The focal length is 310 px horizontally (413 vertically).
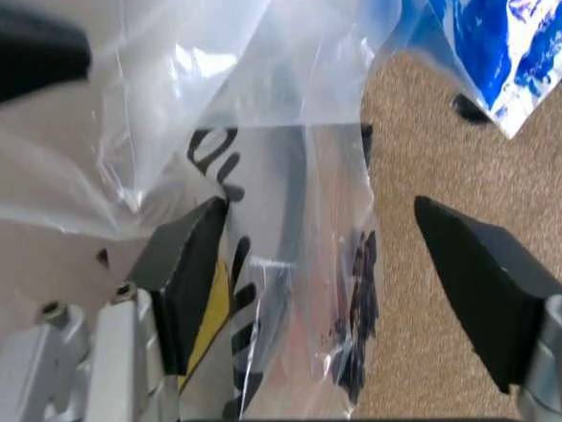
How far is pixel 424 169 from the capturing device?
37.6 centimetres

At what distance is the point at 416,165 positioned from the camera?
0.38 metres

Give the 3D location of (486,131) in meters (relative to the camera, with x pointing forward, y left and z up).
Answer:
(0.368, -0.248, 0.072)

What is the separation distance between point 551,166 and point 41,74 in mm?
455

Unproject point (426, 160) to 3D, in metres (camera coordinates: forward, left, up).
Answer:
(0.378, -0.178, 0.047)

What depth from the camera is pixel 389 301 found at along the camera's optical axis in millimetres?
354

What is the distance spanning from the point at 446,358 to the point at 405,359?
4.2 centimetres

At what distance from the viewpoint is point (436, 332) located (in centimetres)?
33.7

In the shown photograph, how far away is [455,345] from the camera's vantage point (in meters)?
0.33

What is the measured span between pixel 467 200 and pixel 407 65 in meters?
0.15

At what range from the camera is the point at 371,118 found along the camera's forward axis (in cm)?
40.3

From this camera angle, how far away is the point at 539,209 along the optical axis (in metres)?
0.34

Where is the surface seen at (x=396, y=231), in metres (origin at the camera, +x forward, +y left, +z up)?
(0.368, -0.137, -0.018)

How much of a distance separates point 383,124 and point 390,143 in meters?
0.02

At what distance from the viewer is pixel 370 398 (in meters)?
0.34

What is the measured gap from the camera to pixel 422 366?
0.33 m

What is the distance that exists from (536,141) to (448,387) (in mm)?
236
